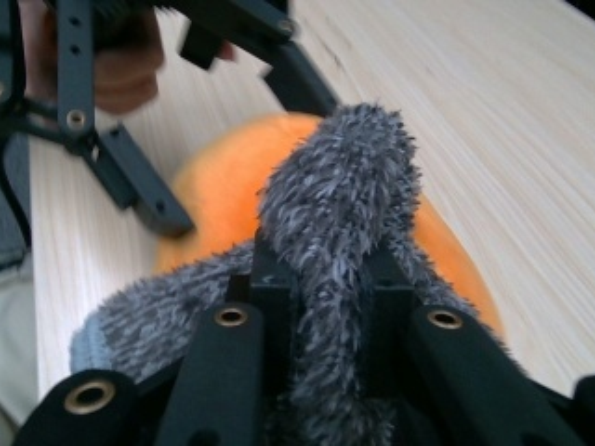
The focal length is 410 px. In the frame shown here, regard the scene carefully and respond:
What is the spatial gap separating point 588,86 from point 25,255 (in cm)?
54.7

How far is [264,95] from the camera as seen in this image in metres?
0.33

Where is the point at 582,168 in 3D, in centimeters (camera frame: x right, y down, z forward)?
(22.3, -4.3, 32.8)

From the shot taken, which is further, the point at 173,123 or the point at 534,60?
the point at 534,60

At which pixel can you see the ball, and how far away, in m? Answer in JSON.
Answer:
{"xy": [222, 196], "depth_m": 0.118}

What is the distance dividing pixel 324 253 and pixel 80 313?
0.18m

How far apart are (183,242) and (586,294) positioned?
252mm

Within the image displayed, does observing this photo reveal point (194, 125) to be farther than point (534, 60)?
No

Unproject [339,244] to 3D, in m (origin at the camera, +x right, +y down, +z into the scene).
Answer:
(0.008, 0.004, 0.078)

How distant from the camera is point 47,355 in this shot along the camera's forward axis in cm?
19.2

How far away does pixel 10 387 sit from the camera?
0.879 ft

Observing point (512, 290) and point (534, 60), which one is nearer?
point (512, 290)

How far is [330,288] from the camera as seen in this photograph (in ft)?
0.24

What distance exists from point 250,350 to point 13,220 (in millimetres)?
1206

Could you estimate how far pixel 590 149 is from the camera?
0.34m

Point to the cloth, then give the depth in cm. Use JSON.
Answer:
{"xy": [335, 207], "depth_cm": 8.0}

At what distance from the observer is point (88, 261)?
0.23 meters

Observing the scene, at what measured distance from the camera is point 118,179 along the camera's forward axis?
0.12m

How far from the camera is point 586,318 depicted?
0.25 metres
